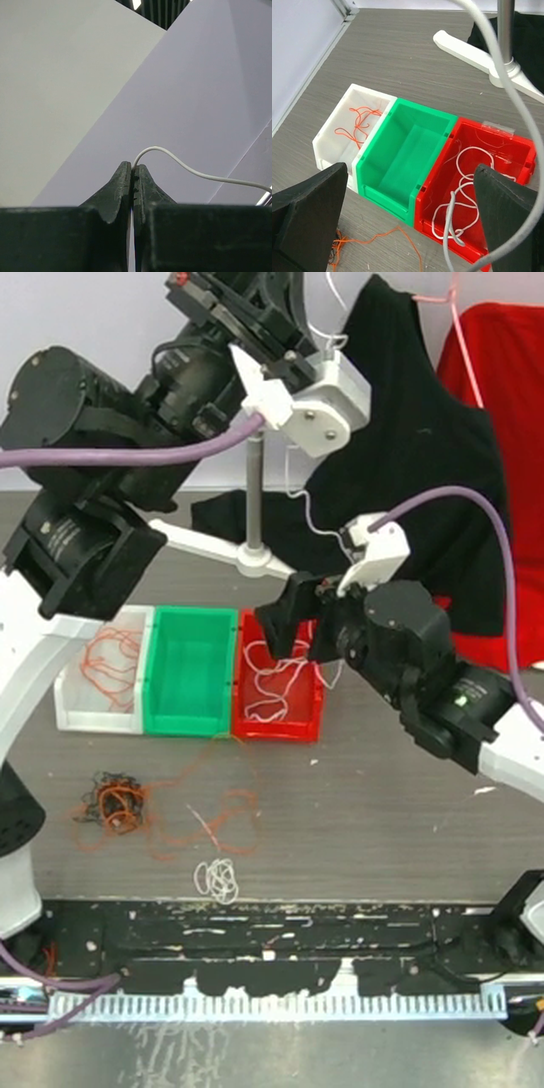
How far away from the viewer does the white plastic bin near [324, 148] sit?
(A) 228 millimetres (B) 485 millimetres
B
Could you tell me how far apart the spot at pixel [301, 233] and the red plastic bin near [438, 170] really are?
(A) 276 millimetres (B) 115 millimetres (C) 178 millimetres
A
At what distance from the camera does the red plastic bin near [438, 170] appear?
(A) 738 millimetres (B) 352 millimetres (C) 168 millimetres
B
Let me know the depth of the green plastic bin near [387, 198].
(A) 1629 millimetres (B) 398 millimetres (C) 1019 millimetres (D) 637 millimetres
B
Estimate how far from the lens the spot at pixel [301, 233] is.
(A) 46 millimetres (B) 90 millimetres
B
